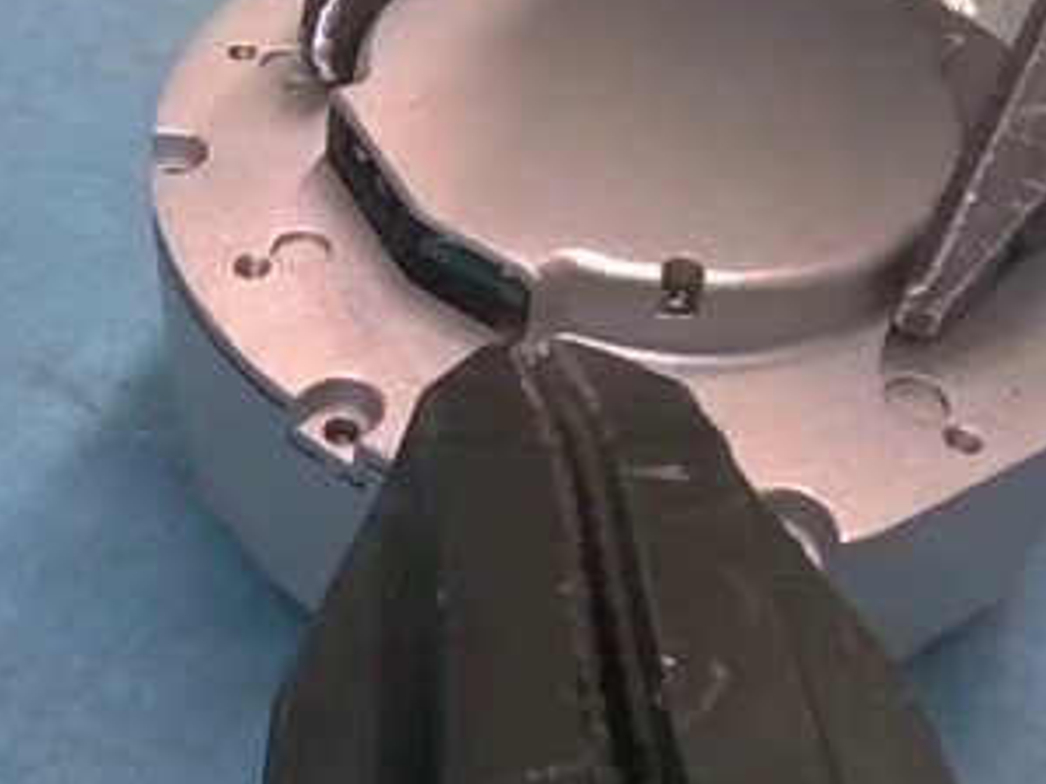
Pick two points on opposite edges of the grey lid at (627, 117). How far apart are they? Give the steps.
Real size ~ 5.4 cm
Edge pixels: (381, 14), (919, 241)
Size in the image = sqrt((919 - 381)**2 + (241 - 14)**2) = 584 px
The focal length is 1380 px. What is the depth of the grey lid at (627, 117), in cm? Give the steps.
Distance from the camera = focal length * real size / size in the image = 1380 * 5.4 / 584 = 12.8 cm
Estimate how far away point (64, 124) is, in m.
0.197
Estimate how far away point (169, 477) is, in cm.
14.7
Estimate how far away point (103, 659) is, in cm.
13.1
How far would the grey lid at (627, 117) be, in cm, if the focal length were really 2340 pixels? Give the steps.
Distance from the camera = focal length * real size / size in the image = 2340 * 5.4 / 584 = 21.6 cm
